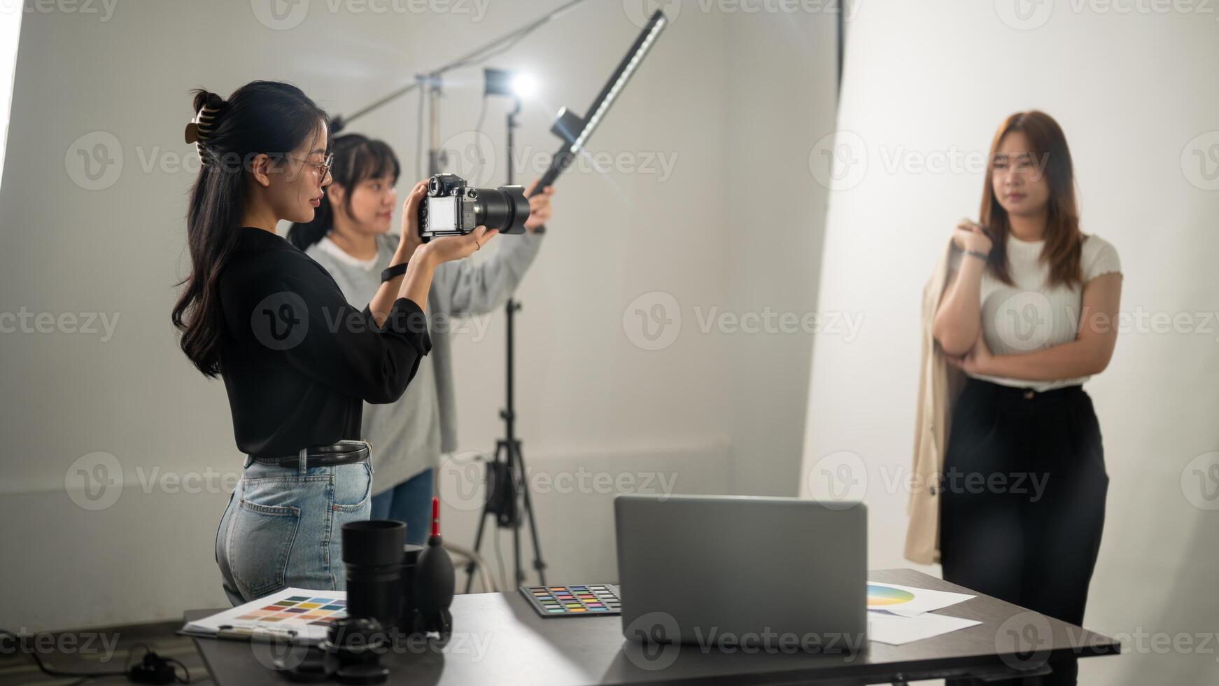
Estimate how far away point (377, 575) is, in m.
1.30
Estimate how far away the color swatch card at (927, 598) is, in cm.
156.4
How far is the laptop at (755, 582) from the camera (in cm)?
128.6
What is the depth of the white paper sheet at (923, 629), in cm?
141.0
